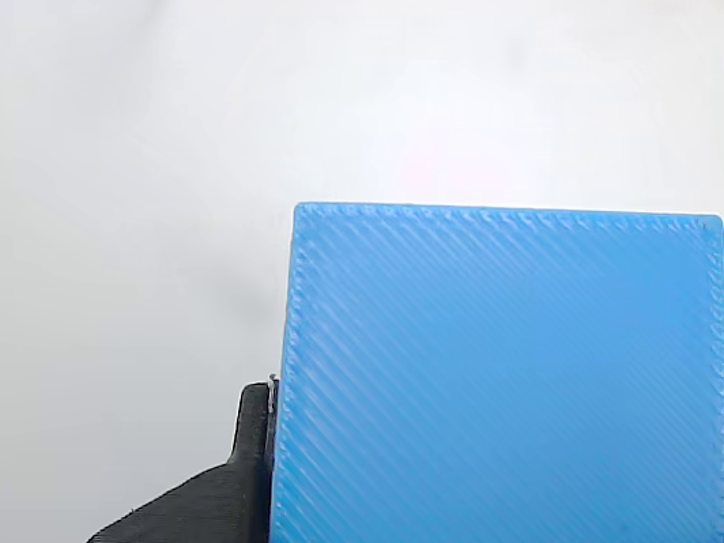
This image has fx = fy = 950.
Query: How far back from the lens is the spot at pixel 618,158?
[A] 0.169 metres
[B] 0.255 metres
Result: B
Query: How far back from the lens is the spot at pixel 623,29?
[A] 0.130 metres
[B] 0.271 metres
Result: B
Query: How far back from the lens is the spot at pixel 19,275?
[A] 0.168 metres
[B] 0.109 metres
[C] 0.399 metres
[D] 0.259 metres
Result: D
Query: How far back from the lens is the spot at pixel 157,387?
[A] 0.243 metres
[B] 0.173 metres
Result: A
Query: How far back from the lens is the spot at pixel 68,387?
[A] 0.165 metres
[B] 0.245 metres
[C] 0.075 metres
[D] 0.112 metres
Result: B
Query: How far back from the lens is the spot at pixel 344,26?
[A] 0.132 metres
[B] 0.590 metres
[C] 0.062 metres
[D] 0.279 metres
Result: D
